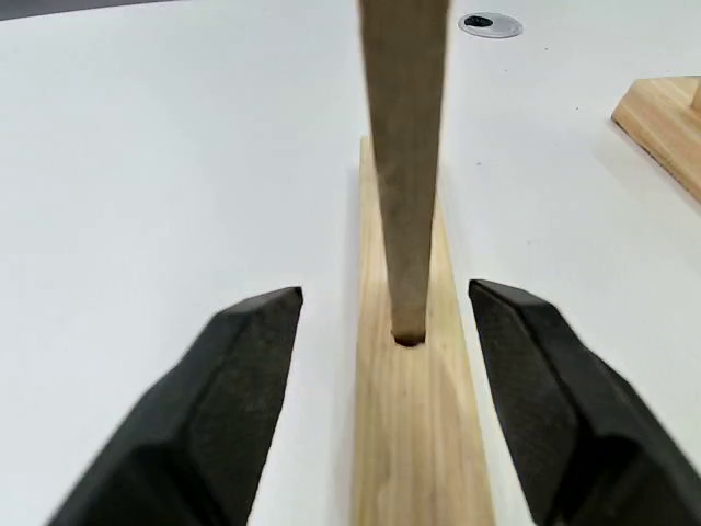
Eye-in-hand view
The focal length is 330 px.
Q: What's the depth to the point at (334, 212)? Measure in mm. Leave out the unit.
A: 195
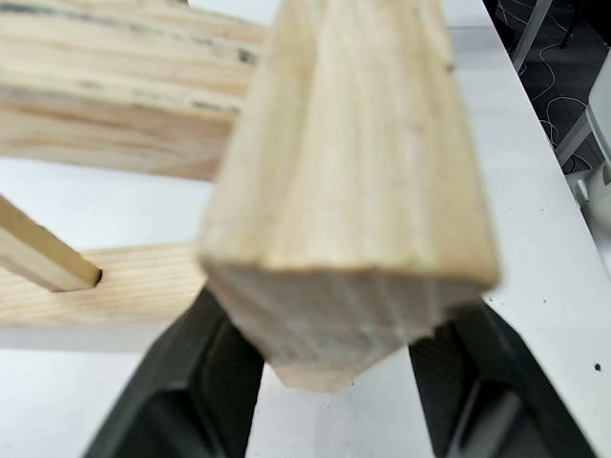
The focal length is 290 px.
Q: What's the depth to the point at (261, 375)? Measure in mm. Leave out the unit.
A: 80
